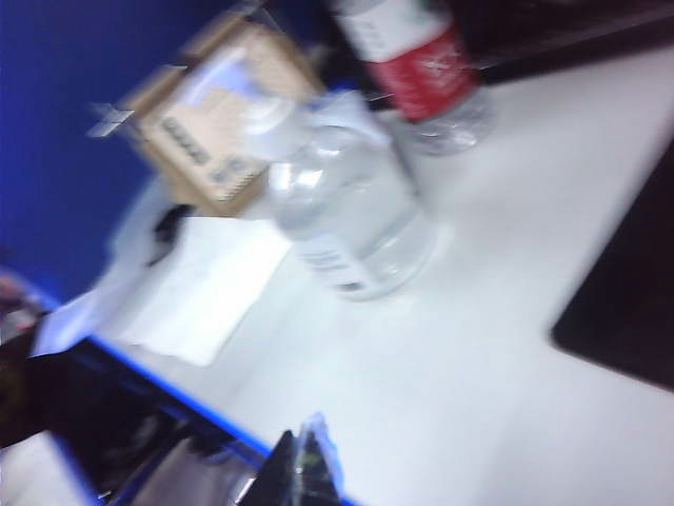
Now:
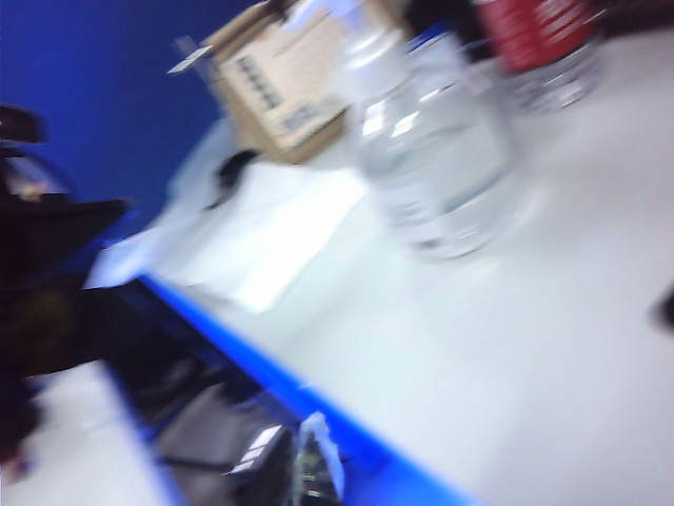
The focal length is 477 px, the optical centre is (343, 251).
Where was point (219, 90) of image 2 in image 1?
[145, 151]
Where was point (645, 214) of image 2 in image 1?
[530, 242]
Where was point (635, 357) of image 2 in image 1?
[529, 371]
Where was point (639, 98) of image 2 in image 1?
[521, 138]
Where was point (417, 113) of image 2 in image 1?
[323, 170]
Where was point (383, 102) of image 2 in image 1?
[291, 162]
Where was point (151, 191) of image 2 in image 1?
[85, 254]
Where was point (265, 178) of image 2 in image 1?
[200, 232]
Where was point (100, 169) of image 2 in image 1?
[30, 237]
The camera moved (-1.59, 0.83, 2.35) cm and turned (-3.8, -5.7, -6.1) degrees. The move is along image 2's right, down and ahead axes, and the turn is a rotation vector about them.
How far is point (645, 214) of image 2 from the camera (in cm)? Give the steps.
Same point in image 1: (530, 242)
Lens distortion: small
With the camera's turn undone = (530, 242) rotated by (3.8, 5.7, 6.1) degrees = (589, 233)
Shift in x = 589 − 645 = -56 px
Pixels from centre = 589 − 343 = 246 px
Depth = (focal length × move right − pixels from centre × move ahead) ÷ shift = (477 × (-1.59) − 246 × 2.35) ÷ (-56) = (-758.43 − 578.1) ÷ (-56) = -1336.53 ÷ (-56) = 23.9 cm
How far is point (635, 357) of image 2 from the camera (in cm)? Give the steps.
Same point in image 1: (529, 371)
Lens distortion: small
With the camera's turn undone = (529, 371) rotated by (3.8, 5.7, 6.1) degrees = (570, 364)
Shift in x = 570 − 635 = -65 px
Pixels from centre = 570 − 343 = 227 px
Depth = (focal length × move right − pixels from centre × move ahead) ÷ shift = (477 × (-1.59) − 227 × 2.35) ÷ (-65) = (-758.43 − 533.45) ÷ (-65) = -1291.88 ÷ (-65) = 19.9 cm
